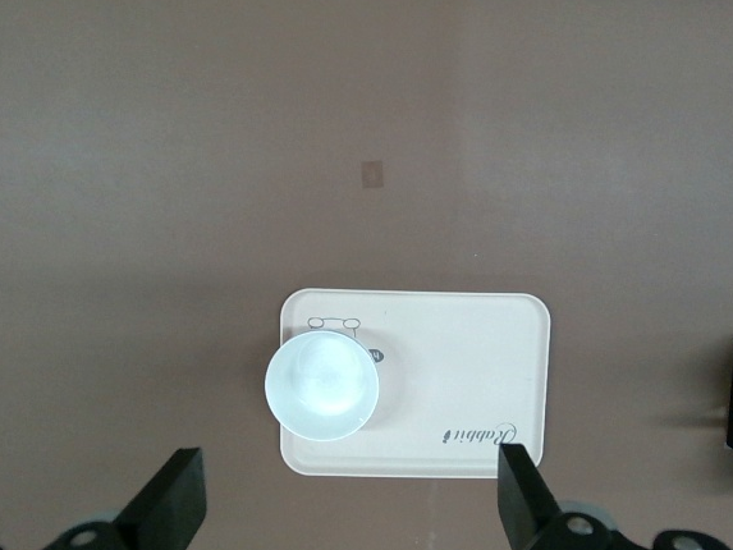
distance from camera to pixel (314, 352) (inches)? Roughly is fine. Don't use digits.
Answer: twenty-two inches
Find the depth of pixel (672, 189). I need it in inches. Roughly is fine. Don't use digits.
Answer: twenty-one inches
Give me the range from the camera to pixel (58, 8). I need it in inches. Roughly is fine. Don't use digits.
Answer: twenty-one inches
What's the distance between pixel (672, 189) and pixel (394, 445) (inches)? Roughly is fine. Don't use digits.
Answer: seventeen inches
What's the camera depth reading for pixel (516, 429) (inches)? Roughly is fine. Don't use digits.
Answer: twenty-three inches
